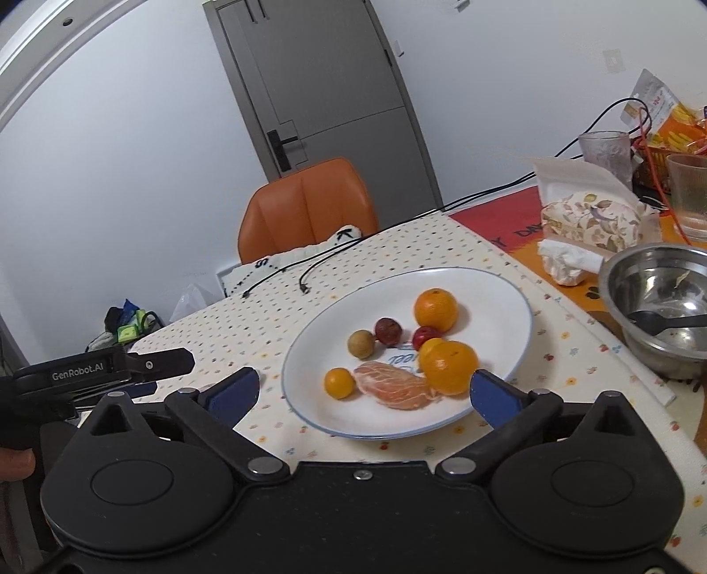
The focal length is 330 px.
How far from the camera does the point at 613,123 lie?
0.517 meters

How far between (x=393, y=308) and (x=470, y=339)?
0.093 metres

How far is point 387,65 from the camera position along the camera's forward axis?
150.7 centimetres

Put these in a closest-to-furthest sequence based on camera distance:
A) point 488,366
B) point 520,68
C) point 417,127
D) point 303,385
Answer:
point 488,366, point 303,385, point 520,68, point 417,127

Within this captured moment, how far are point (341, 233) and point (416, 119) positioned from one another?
1.148 metres

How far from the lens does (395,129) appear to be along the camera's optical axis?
1.657 metres

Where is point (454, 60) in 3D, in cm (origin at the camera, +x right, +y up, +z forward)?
(34.9, 89.0, 101.1)

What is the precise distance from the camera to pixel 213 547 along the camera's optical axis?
0.034 m

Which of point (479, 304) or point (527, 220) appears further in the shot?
point (527, 220)

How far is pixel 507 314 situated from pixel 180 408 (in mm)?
238

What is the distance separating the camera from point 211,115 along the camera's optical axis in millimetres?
1444

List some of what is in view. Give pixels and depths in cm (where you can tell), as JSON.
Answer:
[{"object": "white plate", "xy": [508, 292], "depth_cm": 25.7}, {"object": "tissue pack", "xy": [592, 220], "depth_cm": 28.4}, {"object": "small tangerine", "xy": [339, 383], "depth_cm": 25.1}, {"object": "steel bowl", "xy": [654, 304]}, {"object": "brown longan", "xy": [360, 343], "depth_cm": 28.7}, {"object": "peeled citrus segment", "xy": [395, 388], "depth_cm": 22.4}]

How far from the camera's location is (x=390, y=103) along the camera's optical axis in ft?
5.236

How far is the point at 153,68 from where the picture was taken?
4.065 ft

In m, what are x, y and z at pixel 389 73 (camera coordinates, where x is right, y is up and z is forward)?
(0.140, 1.201, 1.526)

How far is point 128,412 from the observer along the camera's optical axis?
66mm

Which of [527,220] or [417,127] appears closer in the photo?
[527,220]

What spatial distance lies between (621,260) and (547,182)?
6.06 inches
